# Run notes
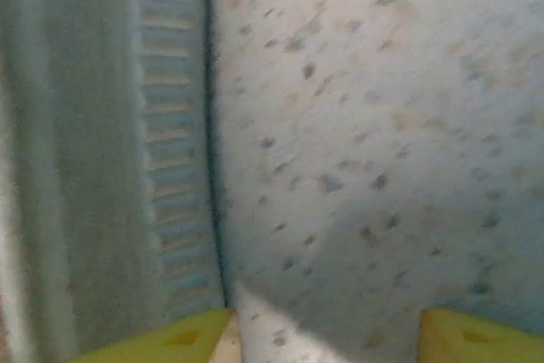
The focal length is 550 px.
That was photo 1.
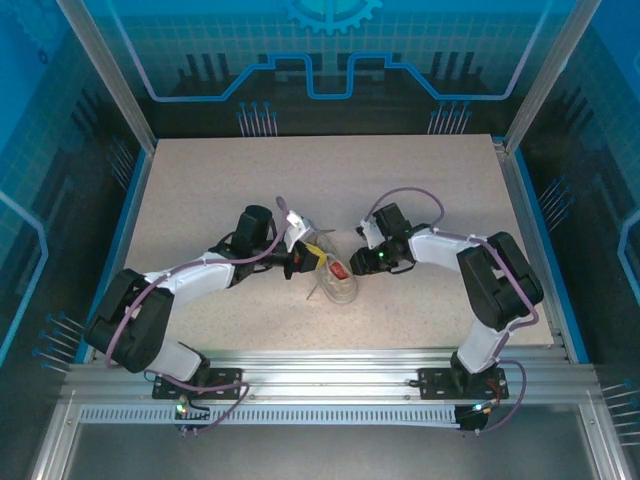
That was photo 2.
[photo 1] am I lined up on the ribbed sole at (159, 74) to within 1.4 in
no
